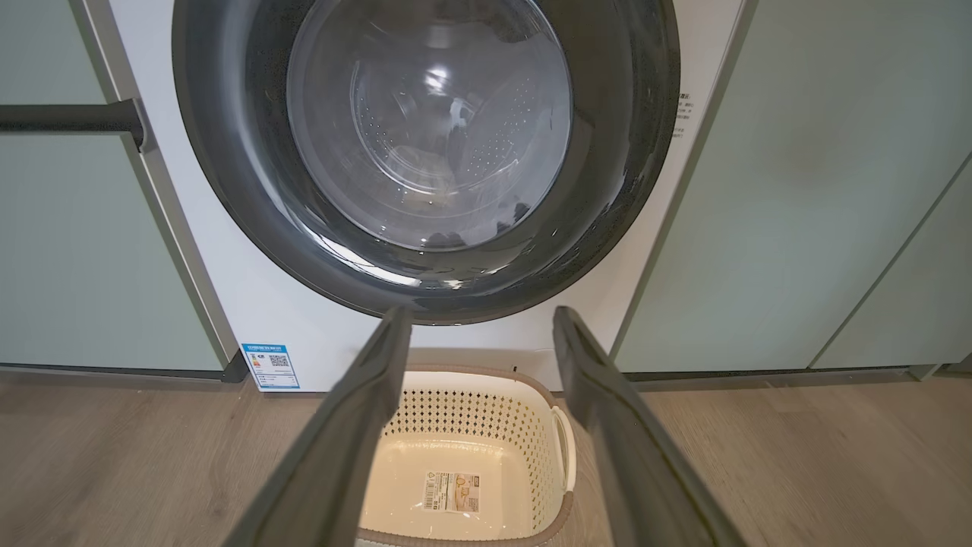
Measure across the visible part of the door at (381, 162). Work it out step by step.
Real span ~ 47.1 cm
Opposite edges: (199, 162), (662, 162)
Span in the image = 662 - 199 = 463 px
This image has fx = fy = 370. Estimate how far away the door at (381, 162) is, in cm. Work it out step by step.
Depth = focal length * real span / span in the image = 370 * 47.1 / 463 = 37.6 cm
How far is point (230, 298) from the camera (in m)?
0.521
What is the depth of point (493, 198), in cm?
45.6
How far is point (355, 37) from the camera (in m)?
0.365
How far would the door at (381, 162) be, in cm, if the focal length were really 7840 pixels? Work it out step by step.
Depth = focal length * real span / span in the image = 7840 * 47.1 / 463 = 797.5 cm
